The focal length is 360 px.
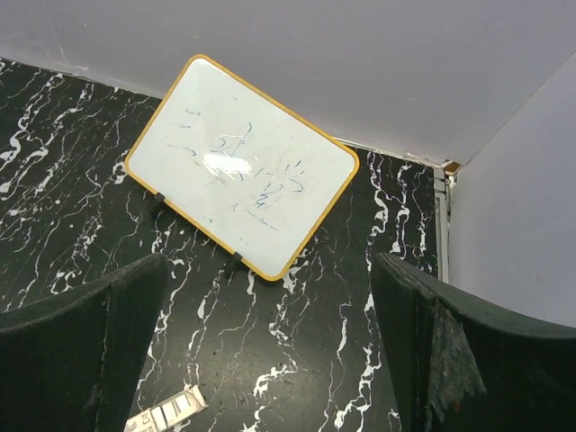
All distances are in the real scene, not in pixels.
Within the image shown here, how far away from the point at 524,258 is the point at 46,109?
77.6 cm

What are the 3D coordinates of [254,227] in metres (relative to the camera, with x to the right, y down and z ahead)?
(-0.048, 0.011, 0.496)

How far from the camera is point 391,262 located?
0.126m

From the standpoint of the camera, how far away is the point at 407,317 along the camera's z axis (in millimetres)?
109

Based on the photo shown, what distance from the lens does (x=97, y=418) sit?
0.091 metres

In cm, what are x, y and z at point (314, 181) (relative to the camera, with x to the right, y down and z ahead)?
(3.5, -5.1, 48.2)

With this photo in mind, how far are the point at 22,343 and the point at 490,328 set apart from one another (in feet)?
0.288

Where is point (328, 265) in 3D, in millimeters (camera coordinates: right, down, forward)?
(60, 71, 543)

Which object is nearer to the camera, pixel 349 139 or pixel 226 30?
pixel 226 30

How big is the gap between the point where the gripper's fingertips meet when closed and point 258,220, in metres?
0.348

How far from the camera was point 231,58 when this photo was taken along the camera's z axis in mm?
587

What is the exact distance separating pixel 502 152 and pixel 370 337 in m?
0.369

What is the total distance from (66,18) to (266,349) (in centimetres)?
61.8

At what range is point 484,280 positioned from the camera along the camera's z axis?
1.718ft

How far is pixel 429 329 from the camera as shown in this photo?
94 millimetres

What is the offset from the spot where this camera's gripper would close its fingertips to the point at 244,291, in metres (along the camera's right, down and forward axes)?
(-0.055, 0.085, 0.352)

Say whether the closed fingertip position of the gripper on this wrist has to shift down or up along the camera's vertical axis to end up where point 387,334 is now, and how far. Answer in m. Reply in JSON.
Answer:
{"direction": "down", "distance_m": 0.025}

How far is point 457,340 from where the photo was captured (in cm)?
8.0

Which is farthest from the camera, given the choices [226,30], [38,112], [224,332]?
[38,112]

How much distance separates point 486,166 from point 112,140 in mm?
641

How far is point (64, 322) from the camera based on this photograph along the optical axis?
0.077 m

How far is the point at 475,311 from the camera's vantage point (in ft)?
0.269

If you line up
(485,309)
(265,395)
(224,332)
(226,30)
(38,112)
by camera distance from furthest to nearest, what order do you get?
(38,112) → (226,30) → (224,332) → (265,395) → (485,309)

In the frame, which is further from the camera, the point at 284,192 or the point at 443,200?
the point at 443,200

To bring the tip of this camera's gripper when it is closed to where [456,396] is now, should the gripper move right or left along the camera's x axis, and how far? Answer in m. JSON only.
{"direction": "right", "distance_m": 0.047}

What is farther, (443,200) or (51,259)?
(443,200)

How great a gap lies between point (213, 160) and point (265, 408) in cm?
33.6
